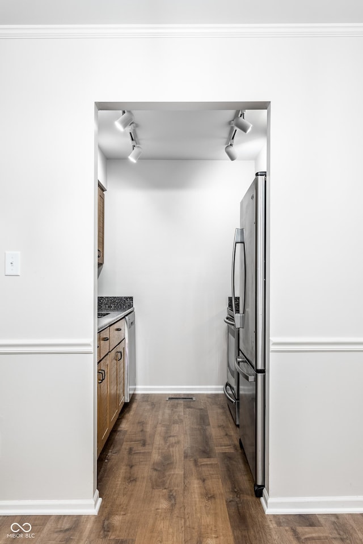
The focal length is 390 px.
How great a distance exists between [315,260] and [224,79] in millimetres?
1115

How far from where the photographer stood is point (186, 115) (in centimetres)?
319

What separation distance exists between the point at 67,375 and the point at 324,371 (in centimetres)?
142

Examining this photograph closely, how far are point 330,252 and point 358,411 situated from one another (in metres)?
0.90

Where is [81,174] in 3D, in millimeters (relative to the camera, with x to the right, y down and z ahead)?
(-551, -538, 2170)

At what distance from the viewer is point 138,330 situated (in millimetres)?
4398

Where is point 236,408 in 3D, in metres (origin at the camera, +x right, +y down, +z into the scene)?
(0.46, 1.15, 3.32)

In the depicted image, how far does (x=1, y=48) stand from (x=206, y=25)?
1.12 meters

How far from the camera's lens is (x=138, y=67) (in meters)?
2.16

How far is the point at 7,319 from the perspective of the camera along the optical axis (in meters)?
2.17

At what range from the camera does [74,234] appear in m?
2.18

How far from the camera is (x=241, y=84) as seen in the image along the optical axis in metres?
2.16

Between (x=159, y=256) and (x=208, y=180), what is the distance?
1.03 metres

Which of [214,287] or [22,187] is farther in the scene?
[214,287]

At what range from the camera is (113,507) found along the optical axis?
7.19ft

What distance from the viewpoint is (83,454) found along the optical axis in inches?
85.0

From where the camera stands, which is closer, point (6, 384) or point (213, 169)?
point (6, 384)

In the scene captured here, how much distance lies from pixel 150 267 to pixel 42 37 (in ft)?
8.63

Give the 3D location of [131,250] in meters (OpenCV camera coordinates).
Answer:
(-0.56, -0.24, 4.44)

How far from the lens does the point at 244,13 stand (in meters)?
2.04

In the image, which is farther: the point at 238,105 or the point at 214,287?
the point at 214,287
